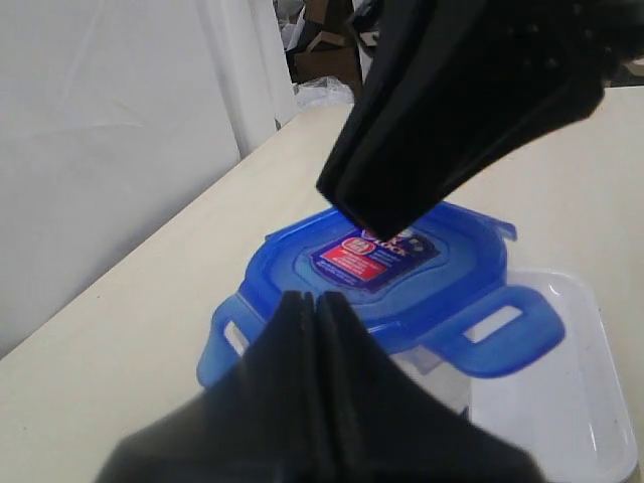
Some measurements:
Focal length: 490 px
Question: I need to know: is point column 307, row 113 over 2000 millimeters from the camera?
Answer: no

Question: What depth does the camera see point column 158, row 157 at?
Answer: 665 millimeters

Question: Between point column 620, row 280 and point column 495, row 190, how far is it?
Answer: 196 millimeters

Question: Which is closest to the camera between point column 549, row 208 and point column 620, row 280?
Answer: point column 620, row 280

